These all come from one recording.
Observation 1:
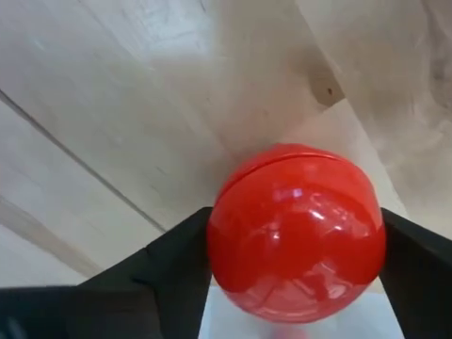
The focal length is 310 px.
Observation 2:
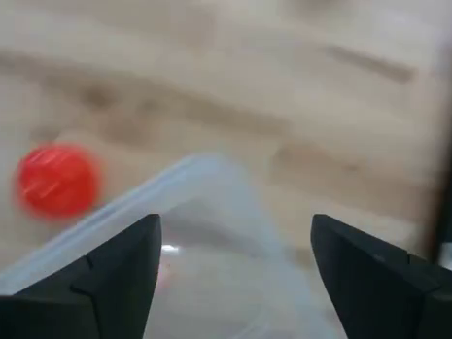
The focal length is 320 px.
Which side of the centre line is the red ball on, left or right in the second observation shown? left
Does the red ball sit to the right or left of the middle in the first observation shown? right
